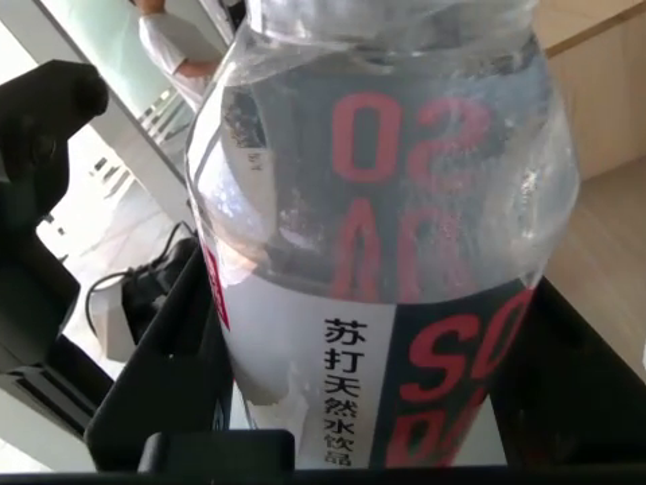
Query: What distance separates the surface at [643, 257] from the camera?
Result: Roughly 25.5 inches
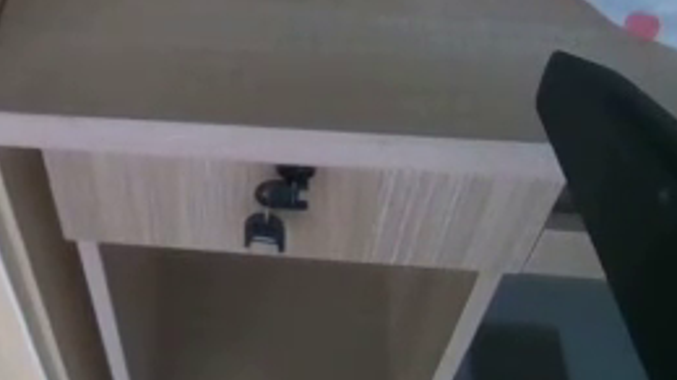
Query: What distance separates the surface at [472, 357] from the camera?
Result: Roughly 43.8 inches
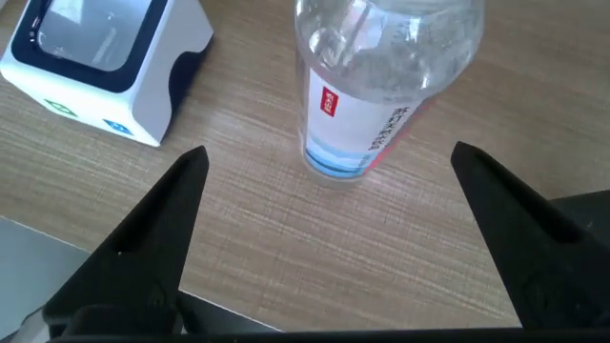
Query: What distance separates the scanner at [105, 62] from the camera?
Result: Roughly 8.6 inches
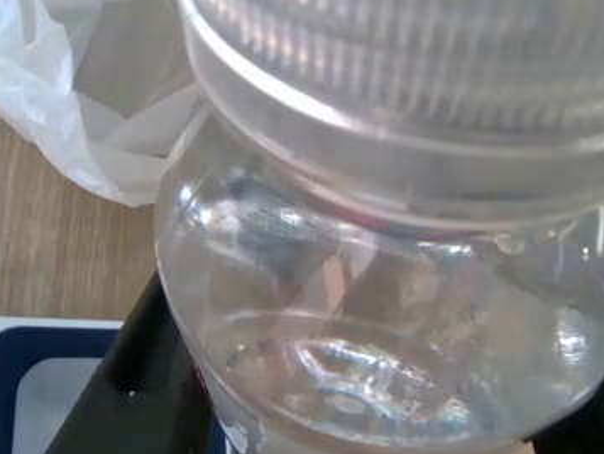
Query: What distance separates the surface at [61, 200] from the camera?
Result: Roughly 11.6 inches
